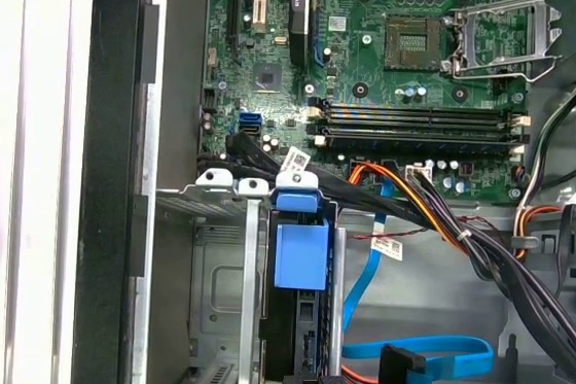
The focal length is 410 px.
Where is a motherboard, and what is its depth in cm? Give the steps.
Location: (334, 72)
Edges: (204, 94), (527, 94)
Apparent size = 527 − 204 = 323 px
Physical size ≈ 24.6 cm
Distance from the camera = focal length × physical size ÷ apparent size = 410 × 24.6 ÷ 323 = 31.2 cm
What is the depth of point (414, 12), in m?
0.311
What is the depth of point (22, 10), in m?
0.341
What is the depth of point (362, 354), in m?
0.215
